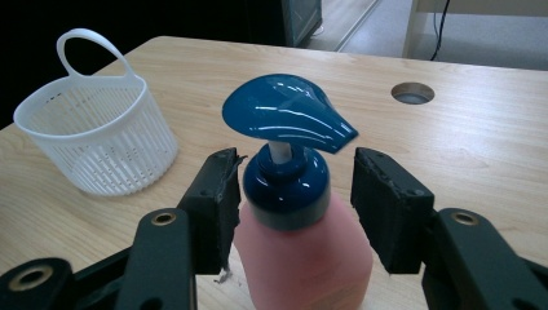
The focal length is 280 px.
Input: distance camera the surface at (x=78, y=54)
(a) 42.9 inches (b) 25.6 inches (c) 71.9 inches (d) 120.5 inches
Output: a
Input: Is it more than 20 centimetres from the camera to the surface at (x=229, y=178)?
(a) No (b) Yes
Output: a
